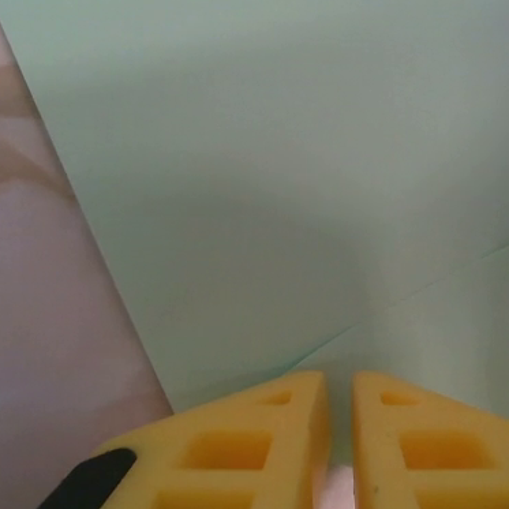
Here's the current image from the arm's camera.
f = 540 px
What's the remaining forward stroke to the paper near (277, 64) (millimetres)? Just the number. 24
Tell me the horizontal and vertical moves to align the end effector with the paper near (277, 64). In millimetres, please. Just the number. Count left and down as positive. 10, -52
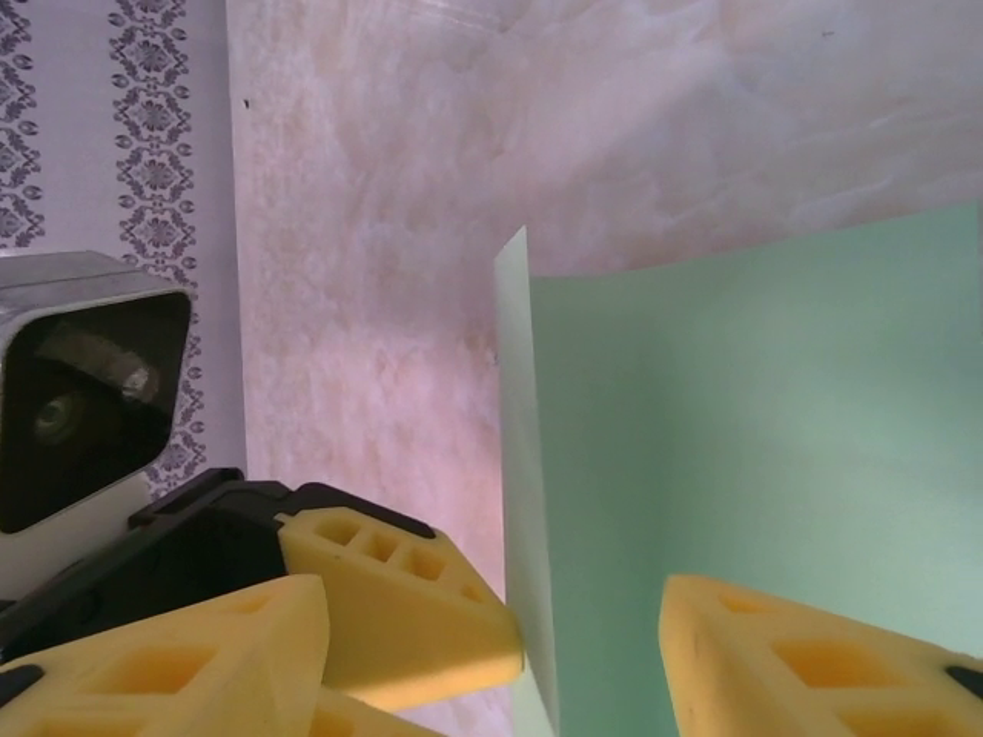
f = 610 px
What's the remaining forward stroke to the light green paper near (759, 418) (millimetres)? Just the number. 58
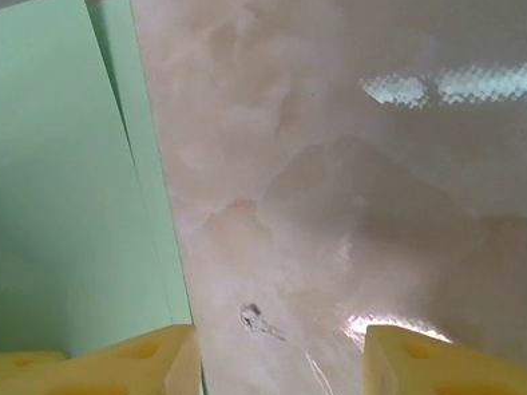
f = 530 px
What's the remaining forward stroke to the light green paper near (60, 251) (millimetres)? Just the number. 61
